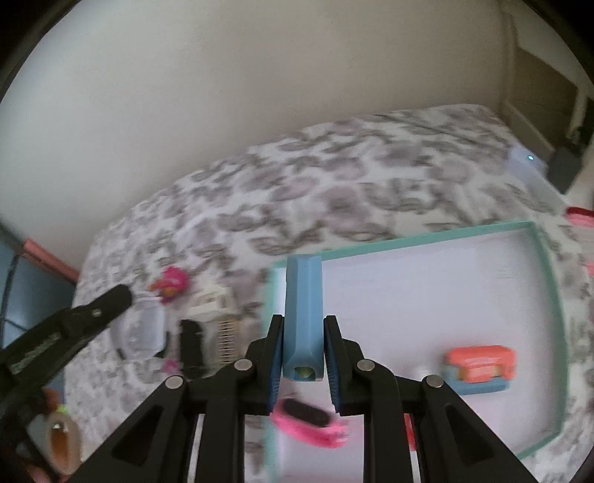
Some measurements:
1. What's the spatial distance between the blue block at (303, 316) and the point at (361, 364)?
39 mm
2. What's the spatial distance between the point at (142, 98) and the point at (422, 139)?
534 mm
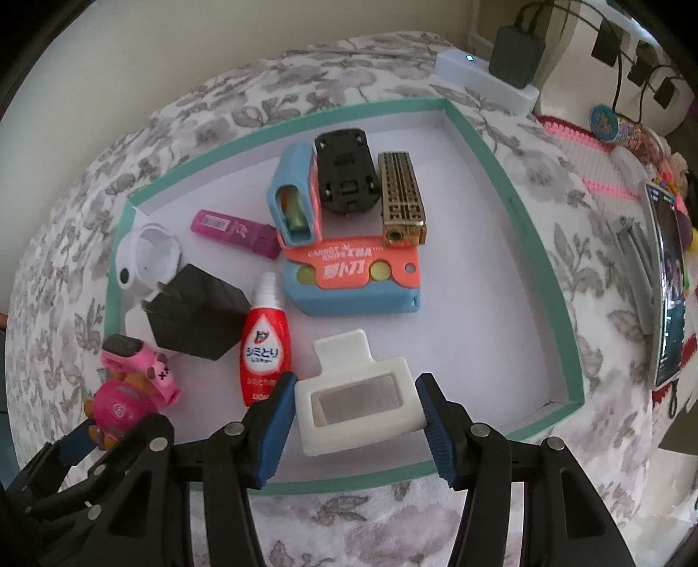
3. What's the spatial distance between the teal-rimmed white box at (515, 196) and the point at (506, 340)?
86 mm
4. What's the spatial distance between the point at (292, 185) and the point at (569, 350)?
162 mm
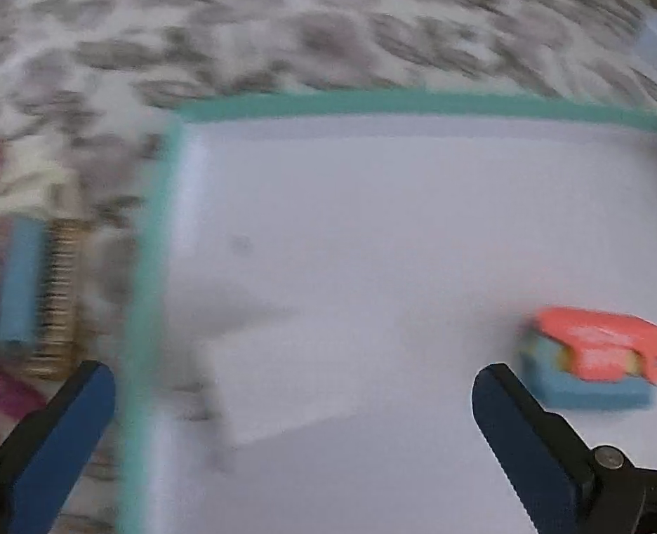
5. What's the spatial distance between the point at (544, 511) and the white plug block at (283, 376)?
96 mm
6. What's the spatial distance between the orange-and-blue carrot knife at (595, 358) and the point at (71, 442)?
178 mm
